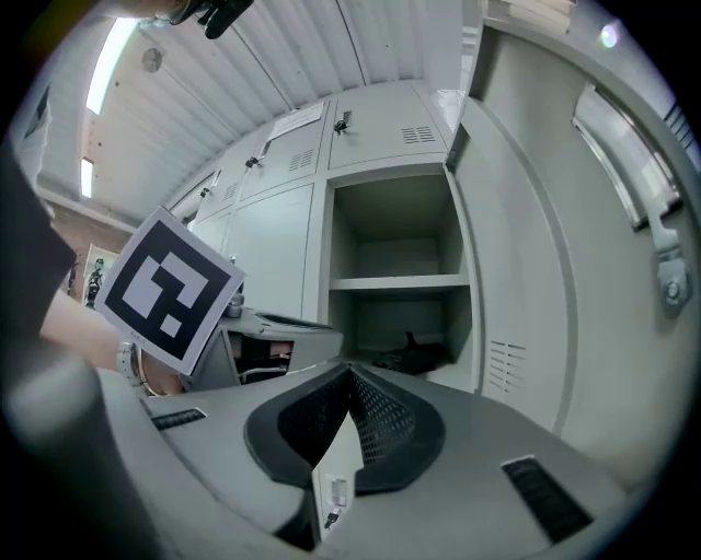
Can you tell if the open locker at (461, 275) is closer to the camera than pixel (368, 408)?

No

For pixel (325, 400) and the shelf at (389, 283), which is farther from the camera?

The shelf at (389, 283)

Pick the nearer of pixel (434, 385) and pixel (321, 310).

Pixel (434, 385)

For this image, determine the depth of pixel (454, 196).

24.0 cm

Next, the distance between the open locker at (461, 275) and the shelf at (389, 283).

13.3 cm

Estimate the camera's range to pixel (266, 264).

31.4 cm

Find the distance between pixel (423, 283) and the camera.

27.9 cm

